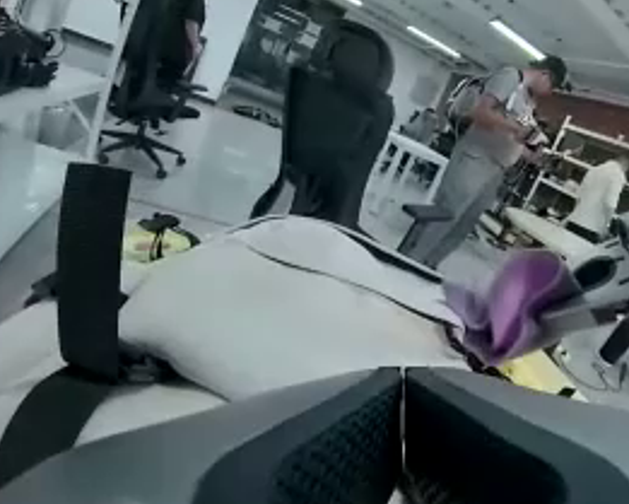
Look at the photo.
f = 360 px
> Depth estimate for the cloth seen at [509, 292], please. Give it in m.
0.332 m
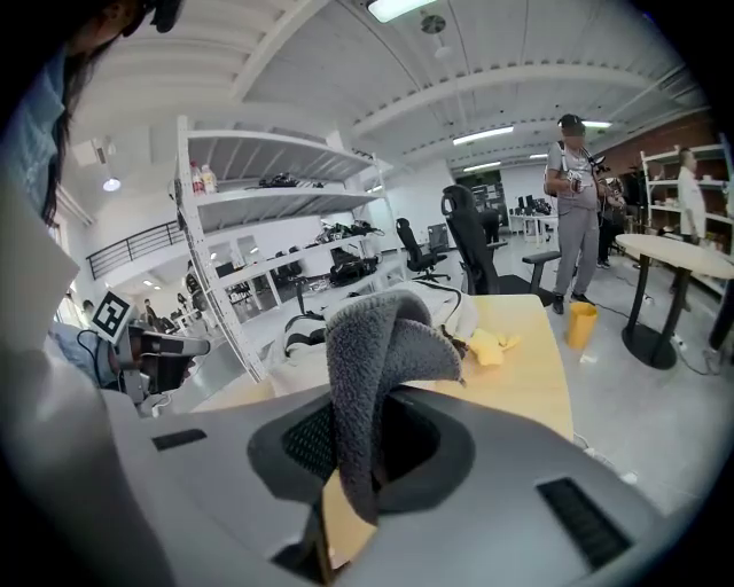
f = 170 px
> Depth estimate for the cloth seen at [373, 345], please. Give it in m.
0.075 m
